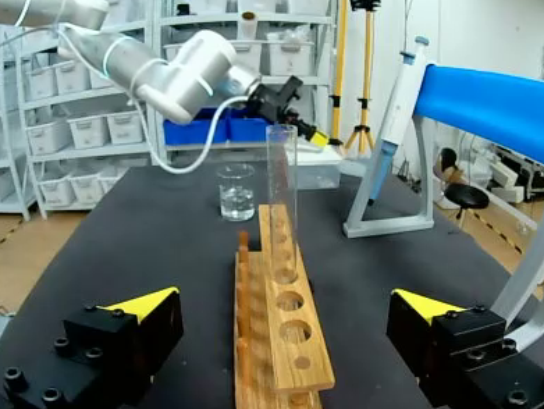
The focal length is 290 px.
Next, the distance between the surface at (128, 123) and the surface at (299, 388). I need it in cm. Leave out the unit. 206.3
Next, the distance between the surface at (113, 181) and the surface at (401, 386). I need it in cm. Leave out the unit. 212.0
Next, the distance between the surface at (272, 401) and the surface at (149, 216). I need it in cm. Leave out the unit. 41.2
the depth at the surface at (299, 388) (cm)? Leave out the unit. 14.8
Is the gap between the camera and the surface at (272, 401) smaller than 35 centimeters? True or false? True
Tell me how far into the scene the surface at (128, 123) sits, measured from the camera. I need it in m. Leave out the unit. 1.817
